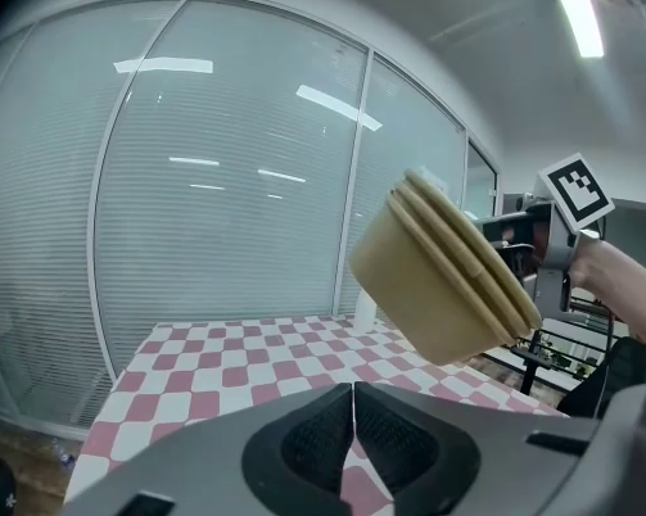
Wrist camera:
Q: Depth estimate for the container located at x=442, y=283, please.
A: 7.5 centimetres
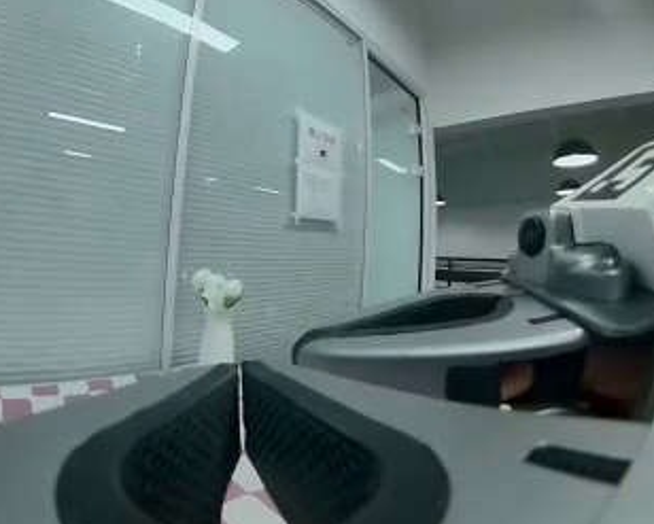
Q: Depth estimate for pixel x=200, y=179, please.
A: 91.1 centimetres
